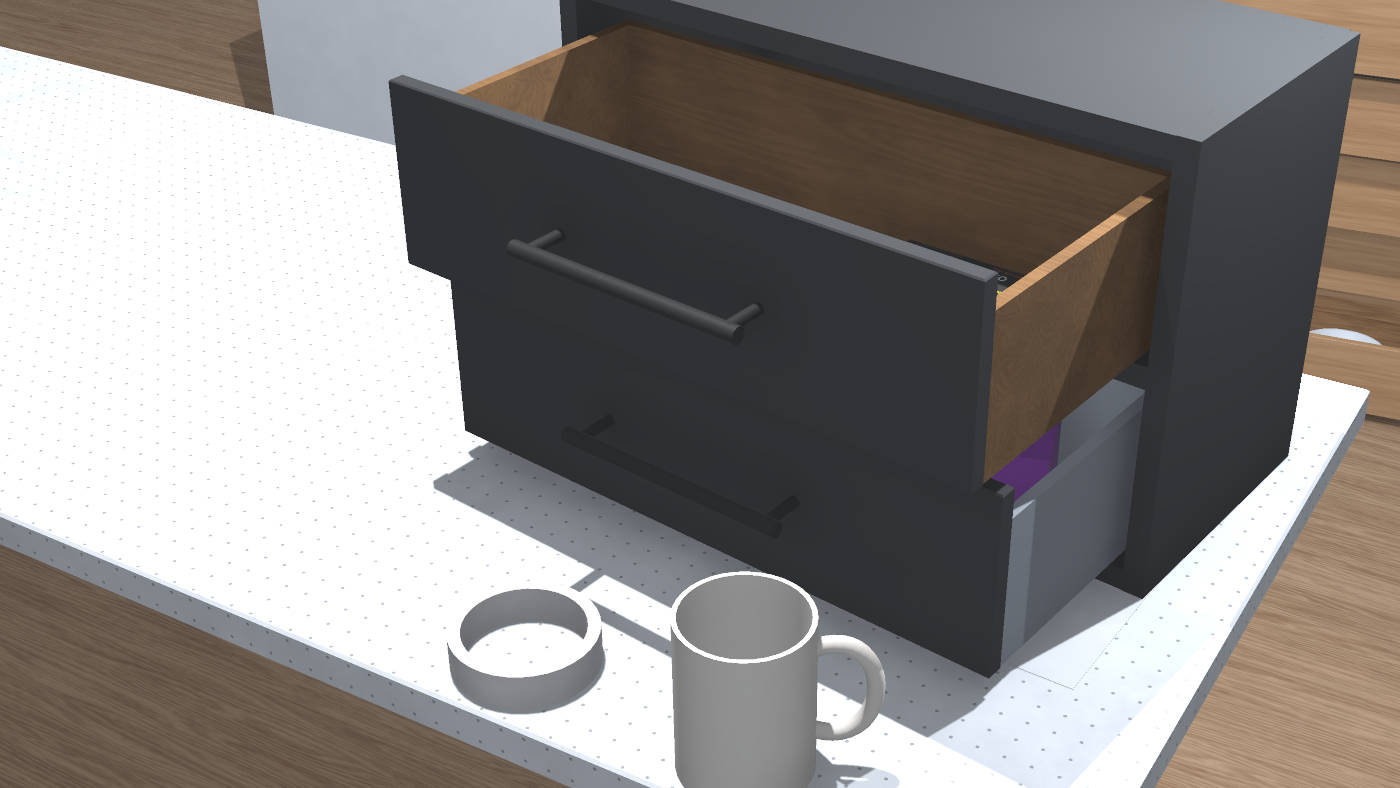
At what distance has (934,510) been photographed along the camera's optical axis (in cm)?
105.0

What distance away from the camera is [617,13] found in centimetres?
131.1

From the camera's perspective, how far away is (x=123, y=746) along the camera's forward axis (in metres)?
2.34

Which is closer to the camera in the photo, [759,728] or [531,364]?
[759,728]

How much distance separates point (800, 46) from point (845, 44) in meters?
0.03

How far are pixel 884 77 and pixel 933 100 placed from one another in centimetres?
25.1

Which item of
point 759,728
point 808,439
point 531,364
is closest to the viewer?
point 759,728

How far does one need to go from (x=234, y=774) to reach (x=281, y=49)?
1121 mm

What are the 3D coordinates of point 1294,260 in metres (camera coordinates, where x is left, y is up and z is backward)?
(-0.374, 0.084, -1.182)

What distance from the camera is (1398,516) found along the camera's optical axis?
8.906 feet

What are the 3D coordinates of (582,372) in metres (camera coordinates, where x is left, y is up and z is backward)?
(0.075, 0.014, -1.204)

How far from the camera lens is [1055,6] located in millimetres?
1193

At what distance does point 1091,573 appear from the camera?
1154mm

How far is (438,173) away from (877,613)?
0.38 m

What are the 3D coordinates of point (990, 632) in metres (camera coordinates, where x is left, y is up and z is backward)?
(-0.164, -0.135, -1.062)

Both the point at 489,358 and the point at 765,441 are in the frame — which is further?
the point at 489,358

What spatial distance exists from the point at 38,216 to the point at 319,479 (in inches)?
21.14

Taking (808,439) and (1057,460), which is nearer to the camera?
(808,439)

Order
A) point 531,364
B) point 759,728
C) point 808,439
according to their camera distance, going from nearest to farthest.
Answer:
point 759,728 < point 808,439 < point 531,364

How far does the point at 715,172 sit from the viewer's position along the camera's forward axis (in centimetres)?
130.2

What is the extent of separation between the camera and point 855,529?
3.605 feet

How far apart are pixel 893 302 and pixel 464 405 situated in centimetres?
43.7

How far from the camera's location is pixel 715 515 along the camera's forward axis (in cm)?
117.7
